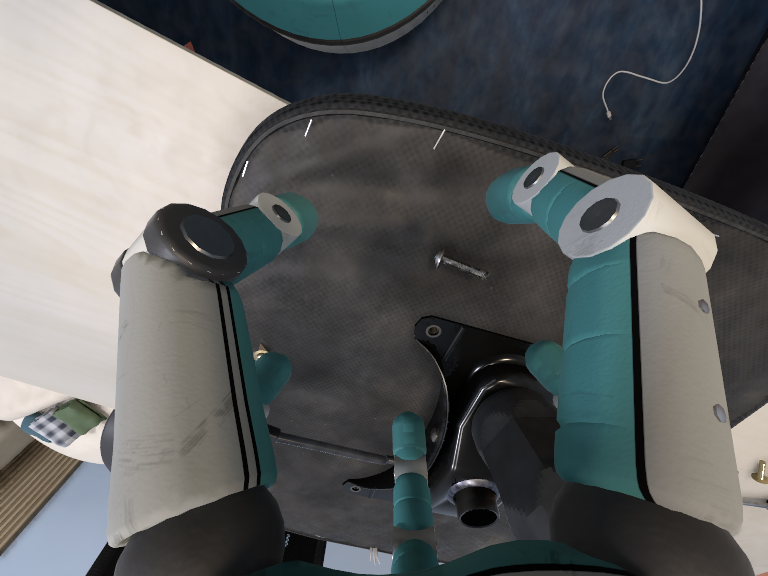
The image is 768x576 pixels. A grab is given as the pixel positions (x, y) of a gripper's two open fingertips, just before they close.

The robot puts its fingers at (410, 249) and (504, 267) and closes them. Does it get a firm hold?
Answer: Yes

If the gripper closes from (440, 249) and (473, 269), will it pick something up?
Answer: No

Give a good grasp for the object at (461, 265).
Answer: [[450, 277], [464, 240]]

